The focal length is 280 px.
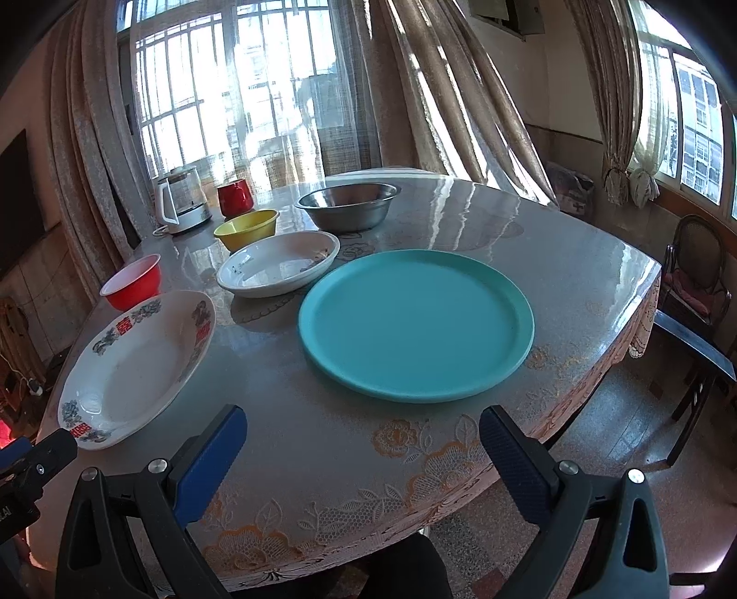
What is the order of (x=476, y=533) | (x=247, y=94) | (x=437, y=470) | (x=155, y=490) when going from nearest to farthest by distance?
(x=155, y=490)
(x=437, y=470)
(x=476, y=533)
(x=247, y=94)

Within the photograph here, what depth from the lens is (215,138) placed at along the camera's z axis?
1.056m

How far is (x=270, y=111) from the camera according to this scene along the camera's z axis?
0.911 metres

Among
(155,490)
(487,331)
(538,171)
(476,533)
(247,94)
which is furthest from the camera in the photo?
(538,171)

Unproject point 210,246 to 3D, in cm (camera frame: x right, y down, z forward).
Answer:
(-29.6, -14.5, 48.0)

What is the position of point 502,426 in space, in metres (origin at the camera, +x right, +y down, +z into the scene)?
(0.050, 0.038, 0.088)

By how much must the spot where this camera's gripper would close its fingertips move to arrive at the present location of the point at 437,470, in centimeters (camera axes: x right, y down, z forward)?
(4.0, 4.7, 0.9)

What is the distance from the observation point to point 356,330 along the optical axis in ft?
0.768

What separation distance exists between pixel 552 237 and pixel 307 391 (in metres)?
0.427

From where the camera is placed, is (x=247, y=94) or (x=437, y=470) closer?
(x=437, y=470)

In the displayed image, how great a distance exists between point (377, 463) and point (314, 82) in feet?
4.457

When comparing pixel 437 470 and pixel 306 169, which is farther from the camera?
pixel 306 169

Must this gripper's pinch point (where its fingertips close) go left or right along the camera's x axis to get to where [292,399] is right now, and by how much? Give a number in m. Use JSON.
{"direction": "left", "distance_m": 0.050}

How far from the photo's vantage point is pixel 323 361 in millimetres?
196

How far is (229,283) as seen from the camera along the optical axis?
29.9cm

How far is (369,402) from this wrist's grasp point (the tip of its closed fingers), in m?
0.054

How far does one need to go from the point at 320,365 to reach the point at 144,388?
0.167m

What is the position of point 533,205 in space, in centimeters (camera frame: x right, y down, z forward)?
(37.6, -25.5, 50.2)

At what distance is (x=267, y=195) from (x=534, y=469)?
923 mm

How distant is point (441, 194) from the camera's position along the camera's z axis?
0.572 meters

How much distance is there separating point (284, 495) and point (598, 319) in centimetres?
30.9

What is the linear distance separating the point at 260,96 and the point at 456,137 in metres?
0.860

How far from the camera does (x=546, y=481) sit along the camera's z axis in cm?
5.7

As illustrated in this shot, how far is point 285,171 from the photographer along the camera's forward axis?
1.059 m

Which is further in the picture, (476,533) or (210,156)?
(210,156)

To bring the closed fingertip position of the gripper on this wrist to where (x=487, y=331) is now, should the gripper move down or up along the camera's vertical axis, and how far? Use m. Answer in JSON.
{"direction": "up", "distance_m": 0.029}

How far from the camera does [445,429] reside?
15.8 centimetres
